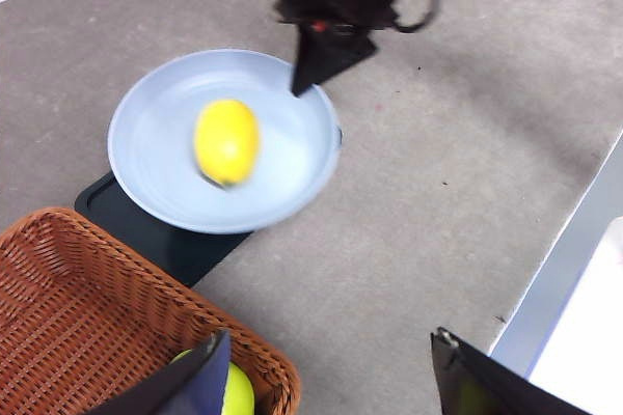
(1) If the robot shifts sideways to the camera's right, does it go away from or toward the black tray near x=183, y=253?
Solution: away from
(2) In which direction, left or right, would the wicker basket near x=90, y=319 travel across the frame if it were taken away from the middle?
Solution: left
